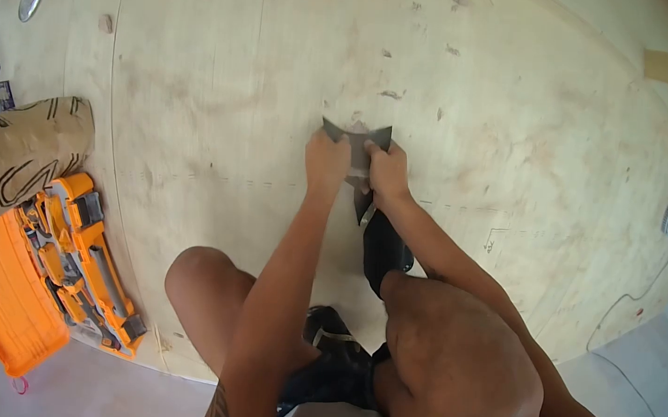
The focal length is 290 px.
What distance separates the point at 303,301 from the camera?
0.339 meters

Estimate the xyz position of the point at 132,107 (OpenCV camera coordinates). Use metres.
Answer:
(-0.406, -0.205, 0.447)

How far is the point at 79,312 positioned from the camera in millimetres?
510

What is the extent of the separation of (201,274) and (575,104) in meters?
0.852

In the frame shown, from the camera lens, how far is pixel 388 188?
420 mm

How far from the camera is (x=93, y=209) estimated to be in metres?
0.484

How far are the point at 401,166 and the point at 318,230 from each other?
6.48 inches

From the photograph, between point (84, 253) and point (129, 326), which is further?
point (129, 326)

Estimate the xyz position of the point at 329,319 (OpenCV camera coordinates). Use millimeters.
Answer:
(-9, 264, 648)

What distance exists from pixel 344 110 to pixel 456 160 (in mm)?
242

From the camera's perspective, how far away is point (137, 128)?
1.530 ft

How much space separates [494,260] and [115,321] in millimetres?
970

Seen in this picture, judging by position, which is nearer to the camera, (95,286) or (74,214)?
(74,214)

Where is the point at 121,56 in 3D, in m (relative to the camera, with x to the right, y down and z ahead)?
(-0.427, -0.310, 0.399)

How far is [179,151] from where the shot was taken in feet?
1.616

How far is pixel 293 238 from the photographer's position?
348 millimetres

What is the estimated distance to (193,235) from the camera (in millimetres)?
565

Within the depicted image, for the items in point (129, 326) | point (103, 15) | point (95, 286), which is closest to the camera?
point (103, 15)

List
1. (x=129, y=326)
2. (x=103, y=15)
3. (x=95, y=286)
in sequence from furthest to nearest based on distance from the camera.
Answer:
(x=129, y=326) → (x=95, y=286) → (x=103, y=15)

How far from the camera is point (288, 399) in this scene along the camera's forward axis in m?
0.369

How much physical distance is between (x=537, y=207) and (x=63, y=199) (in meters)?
1.091

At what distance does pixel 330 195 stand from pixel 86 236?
0.558 metres
